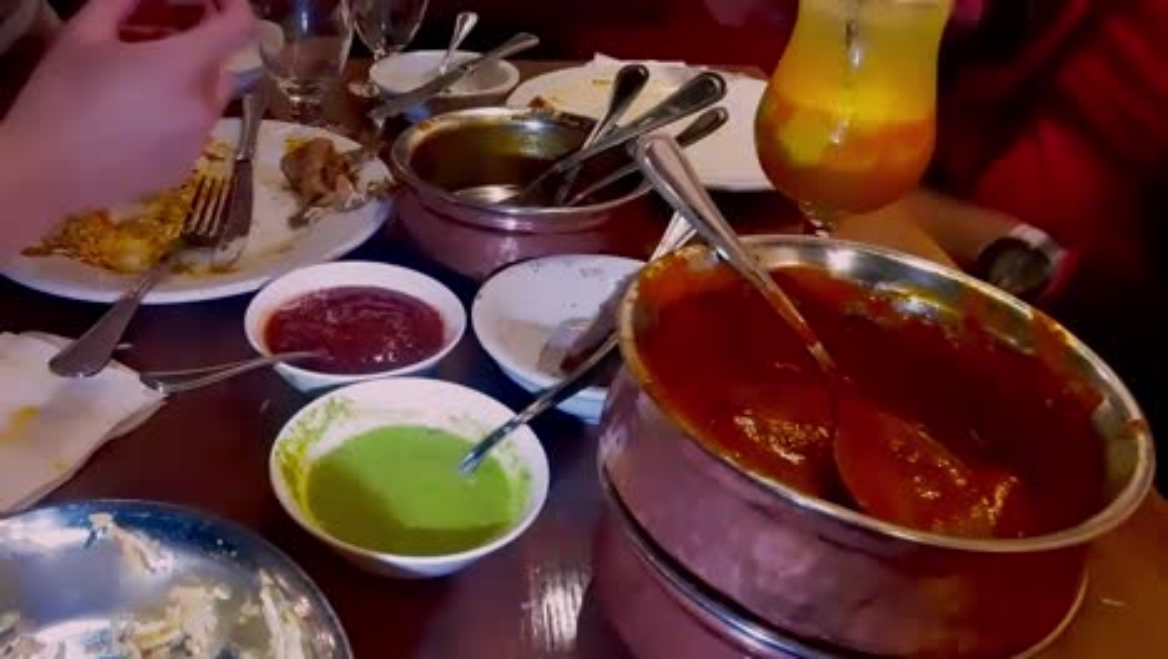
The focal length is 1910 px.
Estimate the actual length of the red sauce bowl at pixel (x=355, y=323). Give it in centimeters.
10.3 centimeters

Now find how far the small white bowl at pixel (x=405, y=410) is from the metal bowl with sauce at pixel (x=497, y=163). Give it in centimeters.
23.1 centimeters

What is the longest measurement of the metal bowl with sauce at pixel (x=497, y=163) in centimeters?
12.2 centimeters

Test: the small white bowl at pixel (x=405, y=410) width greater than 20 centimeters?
Nope

